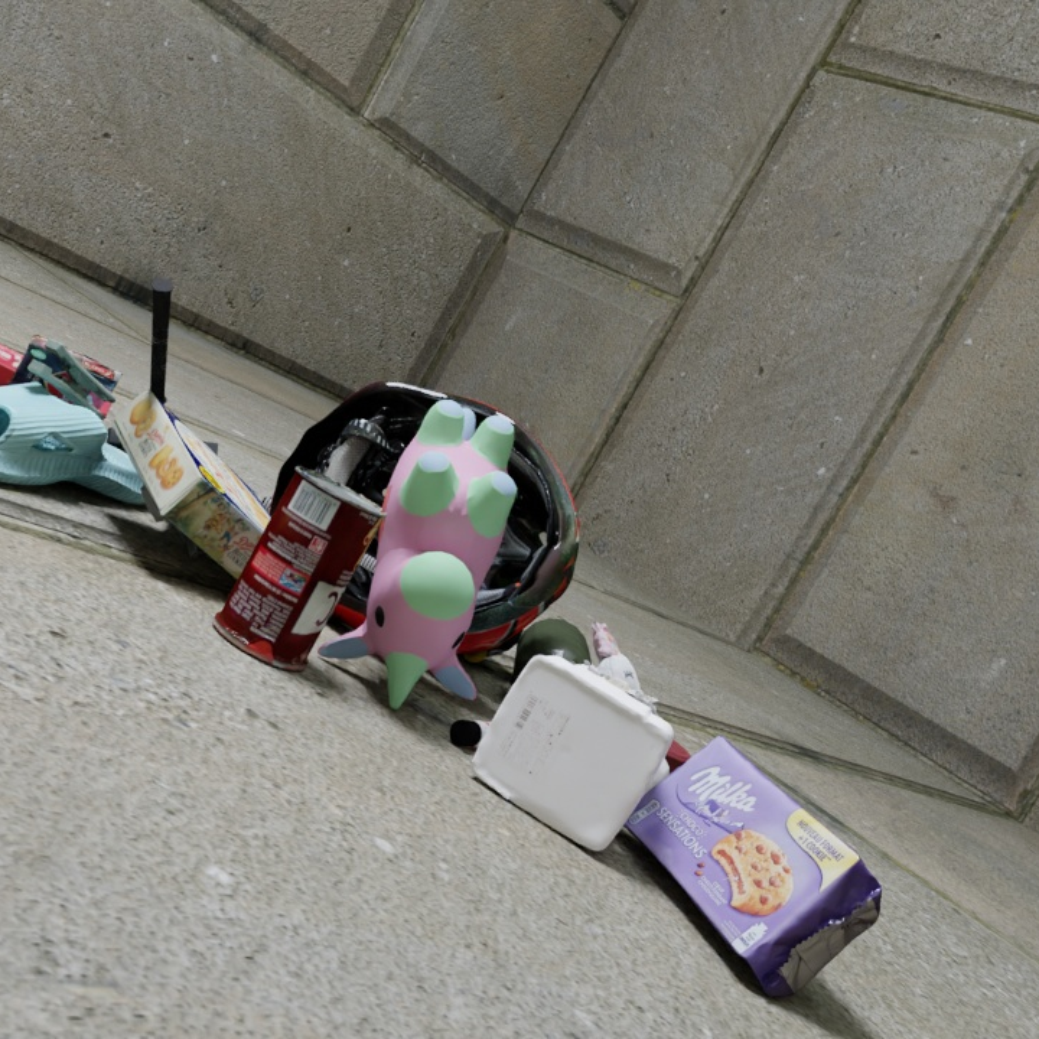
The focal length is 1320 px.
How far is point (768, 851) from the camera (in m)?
0.824
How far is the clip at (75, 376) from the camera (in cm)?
102.9
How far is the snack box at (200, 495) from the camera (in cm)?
100.8
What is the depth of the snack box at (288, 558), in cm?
89.2
